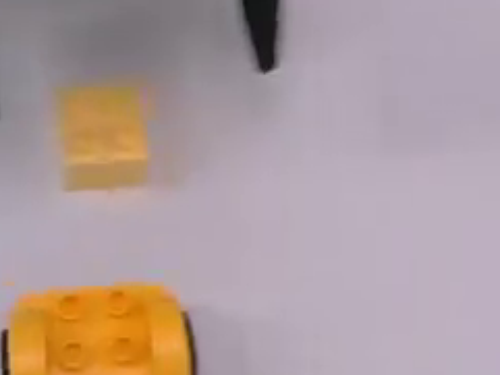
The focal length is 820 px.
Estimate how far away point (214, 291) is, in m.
0.296
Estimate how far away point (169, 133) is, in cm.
33.2
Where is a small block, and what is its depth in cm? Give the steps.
Location: (102, 139)
Edge pixels: (102, 85), (102, 189)
Apparent size = 189 − 85 = 104 px
Real size ≈ 4.0 cm
Distance from the camera = focal length × real size ÷ apparent size = 820 × 4.0 ÷ 104 = 31.5 cm
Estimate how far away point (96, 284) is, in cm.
29.4
